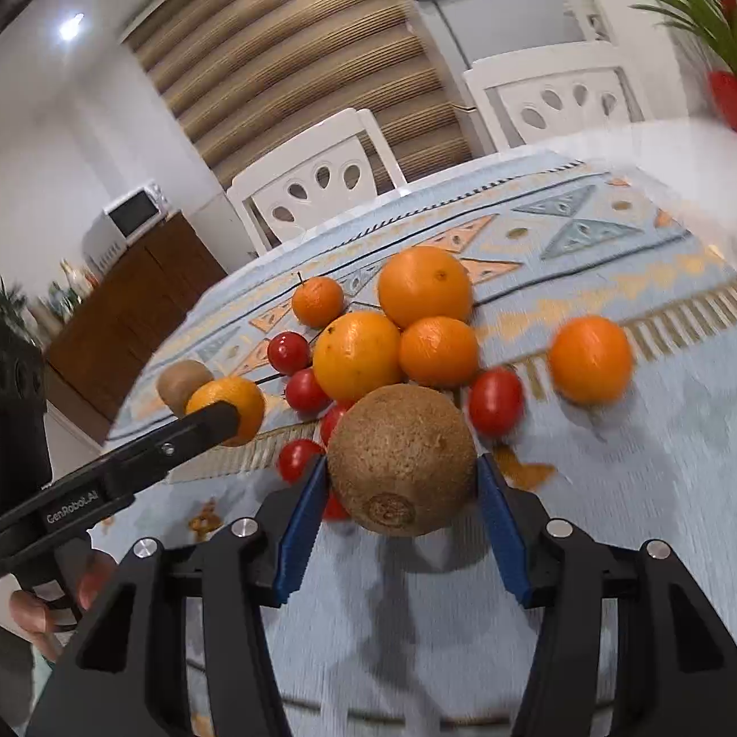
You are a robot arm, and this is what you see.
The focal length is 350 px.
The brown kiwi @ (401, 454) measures 51mm across.
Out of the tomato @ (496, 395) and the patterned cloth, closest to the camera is the patterned cloth.
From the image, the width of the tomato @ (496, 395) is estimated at 25mm.
